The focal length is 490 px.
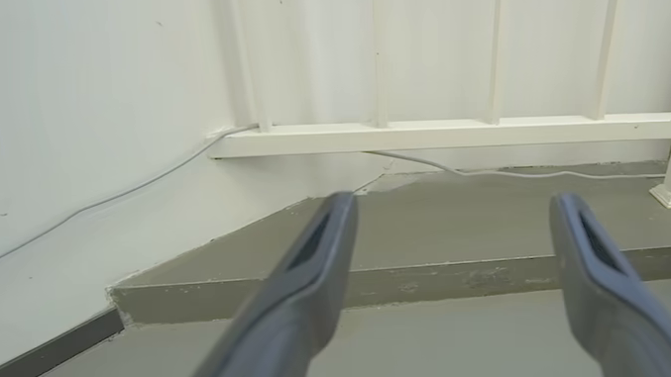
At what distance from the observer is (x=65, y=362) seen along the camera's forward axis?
0.77 m

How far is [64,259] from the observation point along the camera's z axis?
730 millimetres

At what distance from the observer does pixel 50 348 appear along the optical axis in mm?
753

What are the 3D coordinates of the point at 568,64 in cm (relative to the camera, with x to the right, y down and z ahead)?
(49.0, -26.7, 95.0)

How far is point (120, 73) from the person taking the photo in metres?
0.69

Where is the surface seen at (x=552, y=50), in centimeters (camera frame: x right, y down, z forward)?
(44.8, -29.1, 93.8)

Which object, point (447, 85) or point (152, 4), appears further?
point (447, 85)

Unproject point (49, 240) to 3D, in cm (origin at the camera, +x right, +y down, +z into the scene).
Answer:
(-37.0, 6.8, 70.6)

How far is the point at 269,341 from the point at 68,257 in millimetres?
748

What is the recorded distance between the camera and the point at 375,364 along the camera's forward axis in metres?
0.69

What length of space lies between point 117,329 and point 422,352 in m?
0.47

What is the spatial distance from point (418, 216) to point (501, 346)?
11.48 inches

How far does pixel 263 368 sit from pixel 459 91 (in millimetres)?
999

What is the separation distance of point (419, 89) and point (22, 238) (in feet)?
2.32

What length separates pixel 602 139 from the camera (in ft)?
2.55

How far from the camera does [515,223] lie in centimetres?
84.2

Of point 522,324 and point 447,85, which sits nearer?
point 522,324

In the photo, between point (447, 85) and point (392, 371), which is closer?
point (392, 371)

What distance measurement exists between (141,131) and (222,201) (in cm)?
18.8

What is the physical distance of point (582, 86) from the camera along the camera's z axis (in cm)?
96.8

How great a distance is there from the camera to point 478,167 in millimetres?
1017
